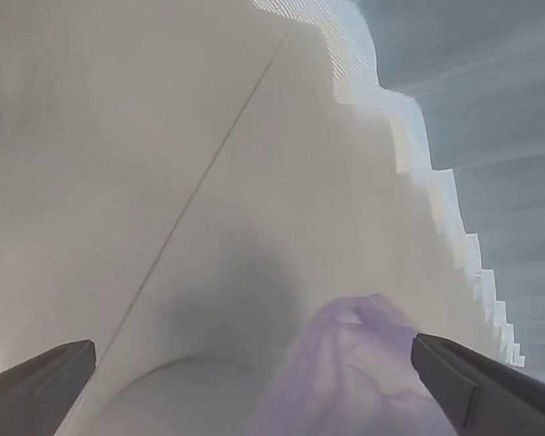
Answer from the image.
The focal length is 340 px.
The range from the camera to the point at x=164, y=421 is 23.1 centimeters.
The point at x=201, y=328 and the point at x=528, y=386 sit about 24.1 centimeters from each other.
Looking at the point at x=175, y=86 and the point at x=528, y=386, what sits nearer the lens is the point at x=528, y=386.
From where the picture was taken, the point at x=226, y=188 is about 29.7 centimeters away.
Along the camera's viewing axis, the point at x=201, y=328 is 26.8 centimeters out.
The distance of the point at x=501, y=226 from the point at x=226, y=188 is about 66.8 centimeters.
The camera sees the point at x=501, y=226 at a depth of 68.0 centimeters.
